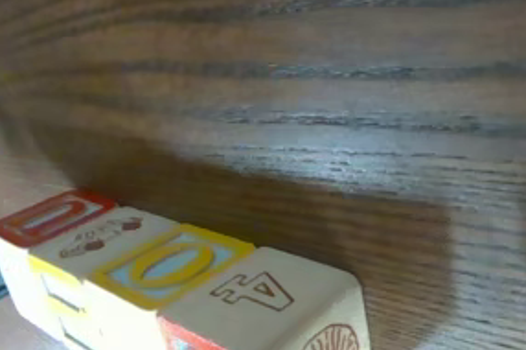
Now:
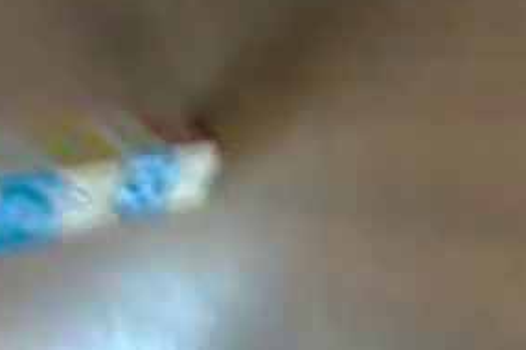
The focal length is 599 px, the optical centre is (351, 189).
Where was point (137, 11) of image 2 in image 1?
out of view
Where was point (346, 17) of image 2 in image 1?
[143, 19]
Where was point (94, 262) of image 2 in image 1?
hidden
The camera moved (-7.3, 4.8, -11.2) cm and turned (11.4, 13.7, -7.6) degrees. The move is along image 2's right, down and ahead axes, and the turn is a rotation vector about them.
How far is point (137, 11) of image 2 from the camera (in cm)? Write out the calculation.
Same point in image 1: out of view, so can't triangulate
Estimated depth ≈ 29.0 cm
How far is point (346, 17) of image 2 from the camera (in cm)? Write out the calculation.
Same point in image 1: (143, 19)
Lens distortion: small
With the camera's turn undone = (143, 19) rotated by (-11.4, -13.7, 7.6) degrees = (-2, 93)
Shift in x = -2 - 346 = -348 px
Pixels from centre = -2 - 351 = -353 px
Depth = (focal length · move right - pixels from centre · move ahead) / shift = (599 · (-7.3) - (-353) · (-11.2)) / (-348) = (-4372.7 - 3953.6) / (-348) = -8326.3 / (-348) = 23.9 cm
